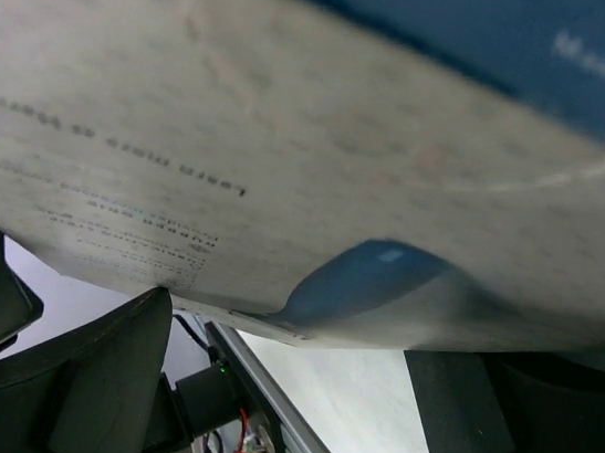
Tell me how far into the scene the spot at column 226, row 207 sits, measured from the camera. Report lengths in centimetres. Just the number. 7.0
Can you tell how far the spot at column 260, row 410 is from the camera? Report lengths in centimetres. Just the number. 38.8
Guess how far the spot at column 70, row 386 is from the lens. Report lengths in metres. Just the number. 0.079
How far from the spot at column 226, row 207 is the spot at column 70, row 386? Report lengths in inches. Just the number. 1.8
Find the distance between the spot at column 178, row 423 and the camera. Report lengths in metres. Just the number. 0.414
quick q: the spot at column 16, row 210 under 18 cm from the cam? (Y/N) Y
